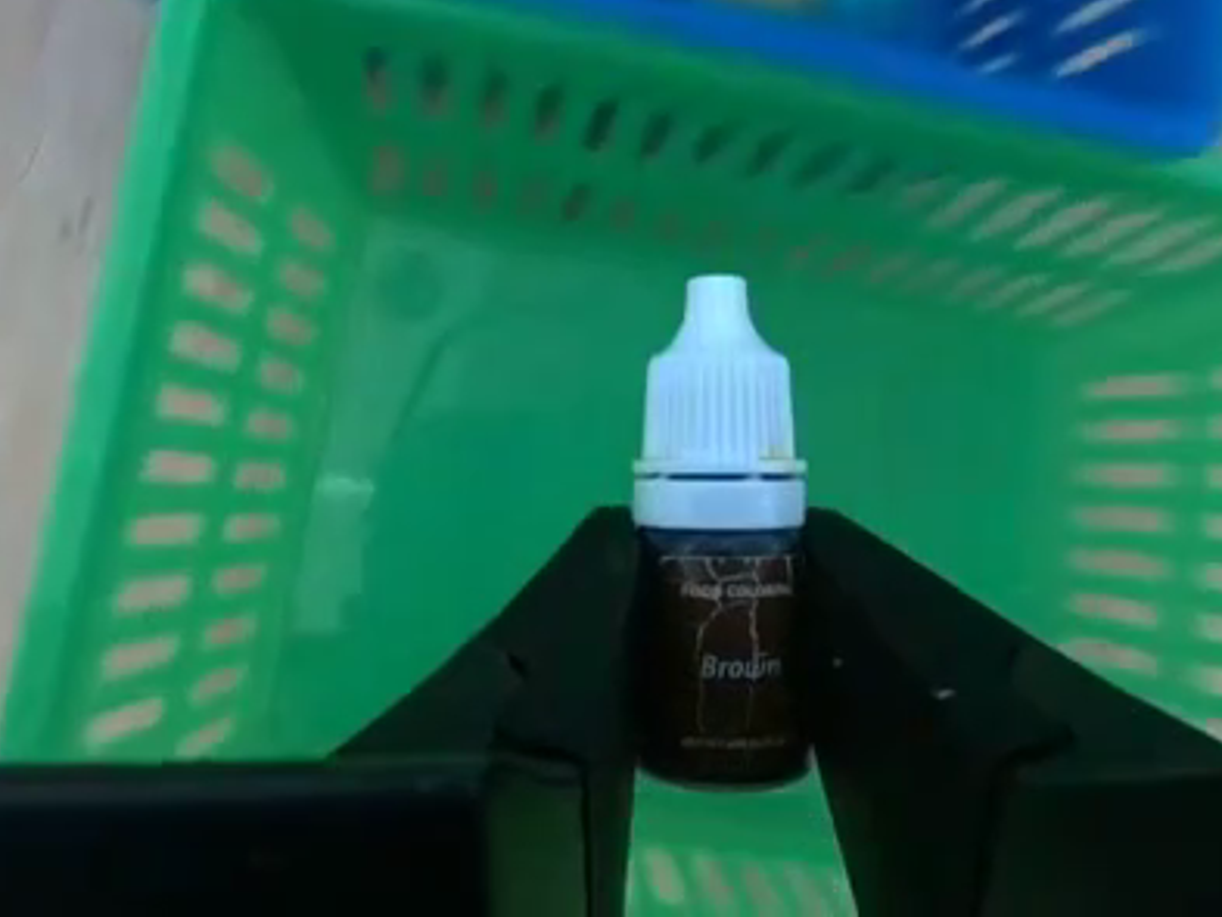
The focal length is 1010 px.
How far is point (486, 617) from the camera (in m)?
0.162
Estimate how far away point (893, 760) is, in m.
0.074
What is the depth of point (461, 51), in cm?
11.8
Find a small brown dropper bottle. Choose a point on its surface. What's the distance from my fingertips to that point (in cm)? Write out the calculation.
Where the fingertips would meet: pixel (711, 544), depth ≈ 11.0 cm
Small brown dropper bottle: pixel (716, 511), depth ≈ 9.6 cm
Ahead = object depth - fingertip depth = 9.6 - 11.0 = -1.4 cm
Right of the fingertips ≈ -0.1 cm
Down from the fingertips ≈ -0.5 cm
Straight-line distance = √(ahead² + right² + down²) = √((-1.4)² + (-0.1)² + (-0.5)²) = 1.5 cm
